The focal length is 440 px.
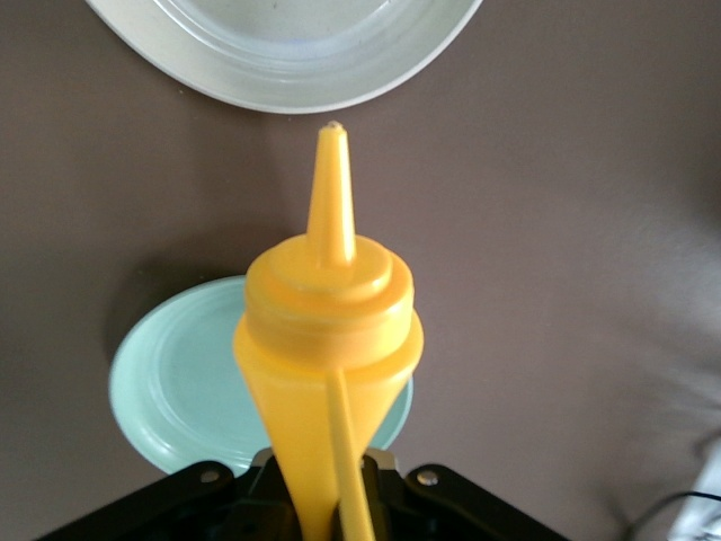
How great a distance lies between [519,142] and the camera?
0.850ft

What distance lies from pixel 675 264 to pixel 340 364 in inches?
13.15

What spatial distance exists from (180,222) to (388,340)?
0.205m

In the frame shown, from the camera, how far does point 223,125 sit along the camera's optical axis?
23.3 centimetres

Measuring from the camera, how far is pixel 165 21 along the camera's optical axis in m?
0.194

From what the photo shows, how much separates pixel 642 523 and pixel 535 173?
0.468 metres

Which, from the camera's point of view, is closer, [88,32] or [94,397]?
[88,32]

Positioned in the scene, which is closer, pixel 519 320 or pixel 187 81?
pixel 187 81

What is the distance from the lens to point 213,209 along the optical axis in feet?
0.832

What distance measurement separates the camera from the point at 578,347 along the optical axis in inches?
13.66

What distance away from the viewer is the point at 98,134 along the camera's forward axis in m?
0.227

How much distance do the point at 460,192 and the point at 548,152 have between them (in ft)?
0.190

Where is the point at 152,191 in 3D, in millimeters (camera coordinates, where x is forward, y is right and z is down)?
(245, -119, -46)

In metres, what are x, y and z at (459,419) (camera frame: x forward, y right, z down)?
(0.369, 0.081, 0.125)

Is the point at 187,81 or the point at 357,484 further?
the point at 187,81

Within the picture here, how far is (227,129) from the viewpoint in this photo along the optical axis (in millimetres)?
234

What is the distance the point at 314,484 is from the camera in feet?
0.335

